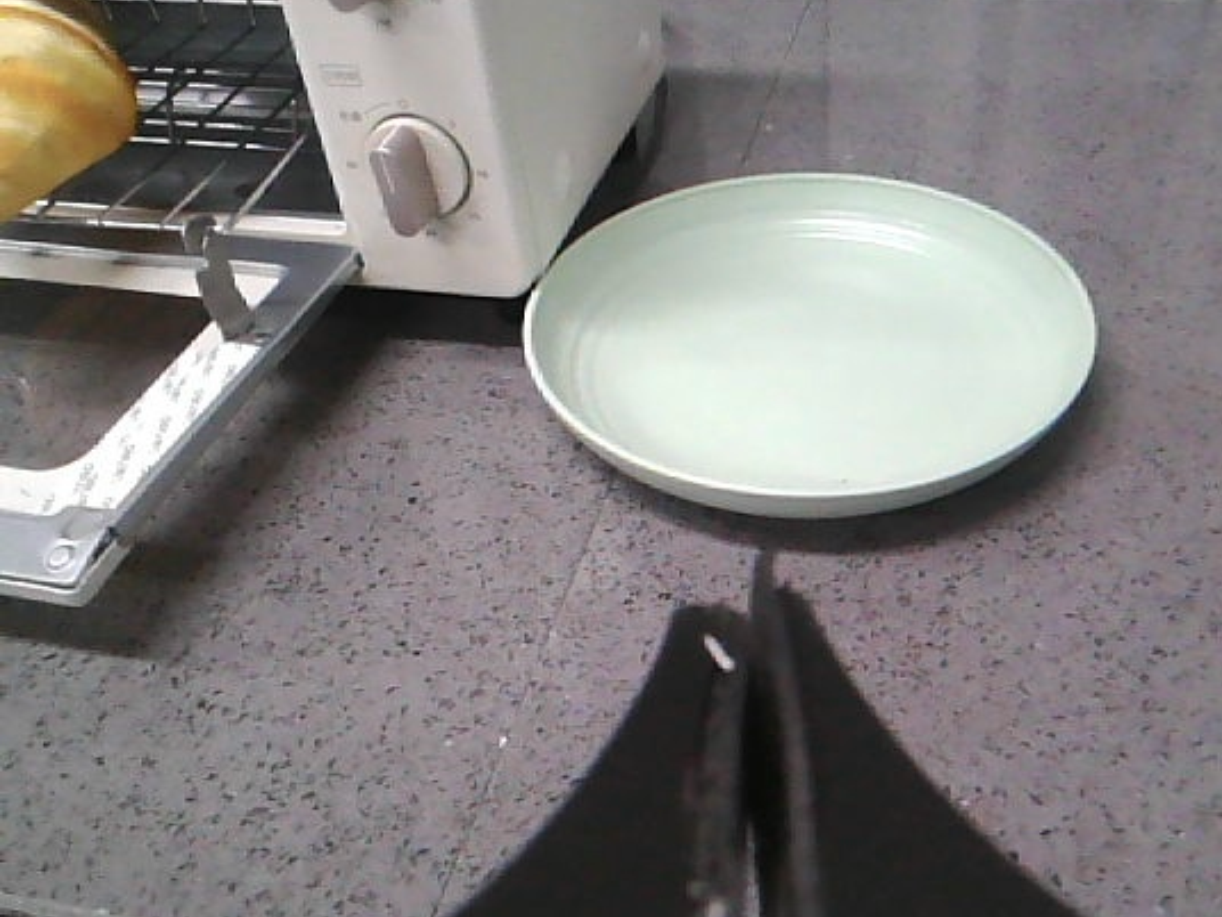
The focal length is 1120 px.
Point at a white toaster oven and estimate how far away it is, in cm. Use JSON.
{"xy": [397, 62], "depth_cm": 35.3}
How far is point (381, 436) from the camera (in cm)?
38.7
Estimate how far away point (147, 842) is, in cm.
26.9
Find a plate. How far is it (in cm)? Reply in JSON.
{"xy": [778, 343], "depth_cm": 41.5}
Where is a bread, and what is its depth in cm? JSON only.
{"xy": [69, 92], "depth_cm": 37.0}
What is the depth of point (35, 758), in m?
0.29
